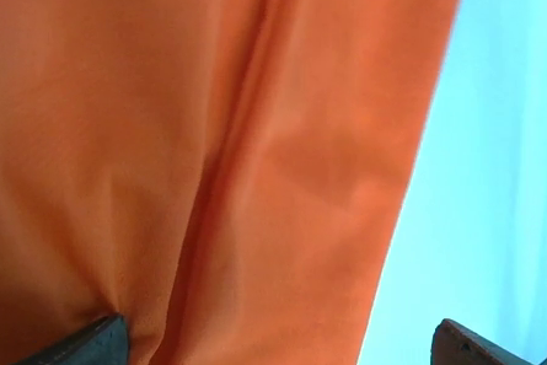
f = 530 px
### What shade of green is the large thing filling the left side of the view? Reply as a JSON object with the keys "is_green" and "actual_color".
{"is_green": false, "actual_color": "orange"}

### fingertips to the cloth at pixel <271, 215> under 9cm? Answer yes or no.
Yes

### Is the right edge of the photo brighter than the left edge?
Yes, the right edge is clearly brighter than the left.

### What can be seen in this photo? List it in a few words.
orange fabric, pale blue backdrop, two dark gripper tips

